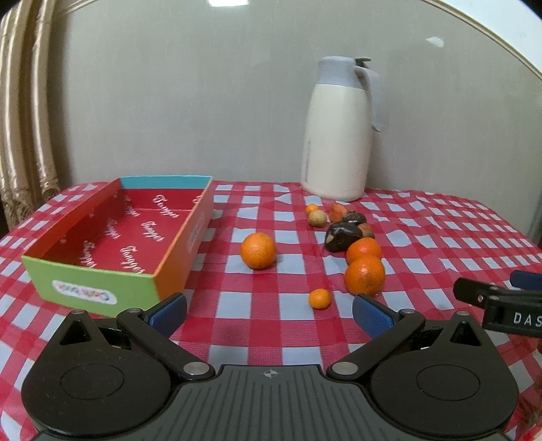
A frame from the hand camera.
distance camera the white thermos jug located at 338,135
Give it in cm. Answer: Roughly 39.7 cm from the viewpoint.
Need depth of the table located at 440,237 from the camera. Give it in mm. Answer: It's roughly 354 mm from the lens.
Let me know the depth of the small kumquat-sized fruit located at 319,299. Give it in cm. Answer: Maybe 22.0 cm.
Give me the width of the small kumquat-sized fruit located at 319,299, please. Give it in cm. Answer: About 2.2 cm.
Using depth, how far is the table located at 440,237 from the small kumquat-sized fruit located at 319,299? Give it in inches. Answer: It comes to 11.0 in.
